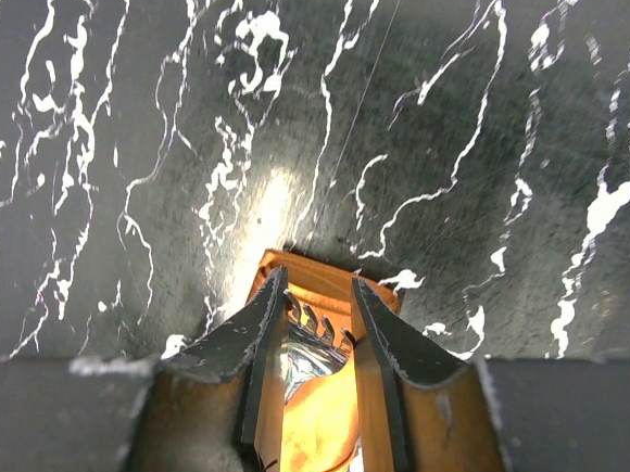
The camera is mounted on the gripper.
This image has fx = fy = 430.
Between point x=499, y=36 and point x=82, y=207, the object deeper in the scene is point x=82, y=207.
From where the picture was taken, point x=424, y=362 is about 7.5 centimetres away.
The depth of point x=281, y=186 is 23.1 centimetres.
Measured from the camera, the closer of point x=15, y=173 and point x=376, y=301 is point x=376, y=301.
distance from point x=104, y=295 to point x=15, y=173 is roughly 10.1 centimetres
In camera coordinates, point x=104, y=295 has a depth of 27.2 centimetres.
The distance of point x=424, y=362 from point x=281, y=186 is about 16.8 centimetres.
